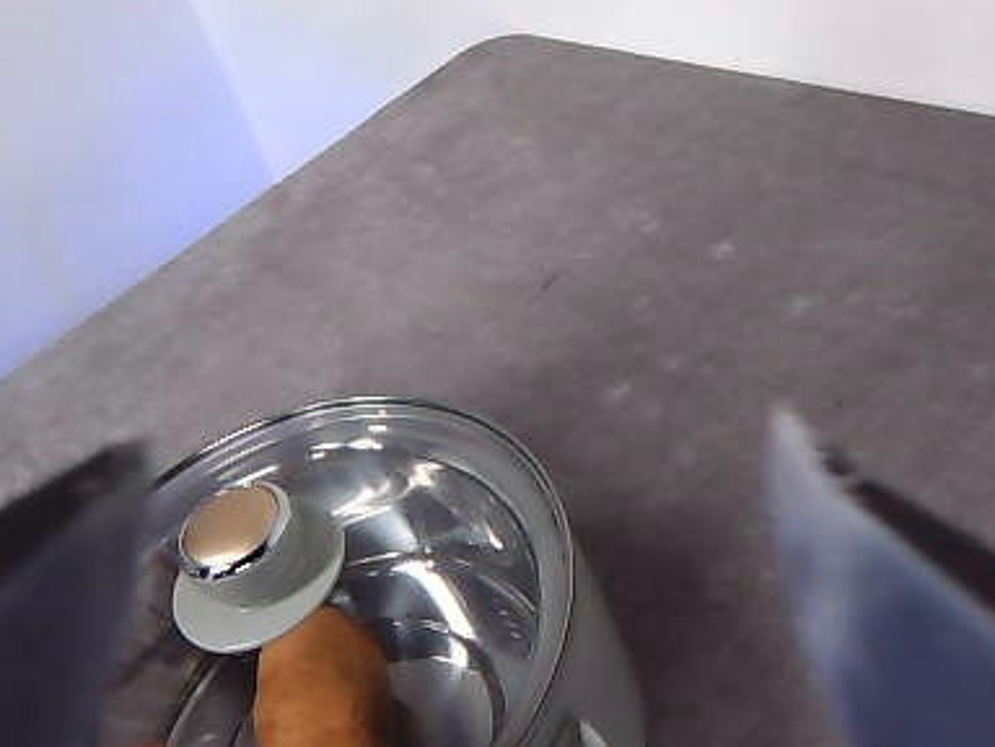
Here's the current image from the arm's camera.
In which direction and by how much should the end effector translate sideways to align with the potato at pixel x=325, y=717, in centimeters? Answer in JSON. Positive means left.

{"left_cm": 5.6}

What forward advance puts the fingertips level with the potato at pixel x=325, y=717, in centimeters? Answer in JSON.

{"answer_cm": 24.7}

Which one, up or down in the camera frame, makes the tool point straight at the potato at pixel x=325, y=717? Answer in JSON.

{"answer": "down"}

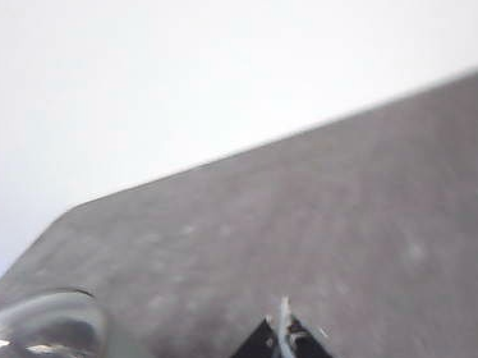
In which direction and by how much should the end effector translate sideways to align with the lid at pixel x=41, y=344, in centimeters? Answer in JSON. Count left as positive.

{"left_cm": 19.5}

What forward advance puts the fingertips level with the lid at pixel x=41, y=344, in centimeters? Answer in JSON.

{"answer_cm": 28.8}

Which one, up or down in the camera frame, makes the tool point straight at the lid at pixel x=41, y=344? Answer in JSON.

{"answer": "down"}

